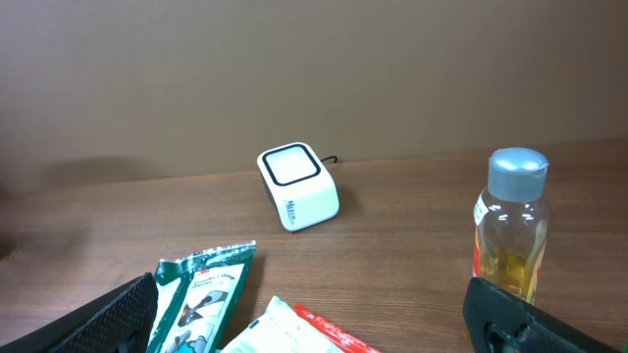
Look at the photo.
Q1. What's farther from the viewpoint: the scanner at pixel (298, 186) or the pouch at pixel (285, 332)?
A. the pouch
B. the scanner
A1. B

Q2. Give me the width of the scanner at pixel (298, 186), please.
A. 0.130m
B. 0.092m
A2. B

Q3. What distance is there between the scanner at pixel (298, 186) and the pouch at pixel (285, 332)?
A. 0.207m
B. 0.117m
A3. A

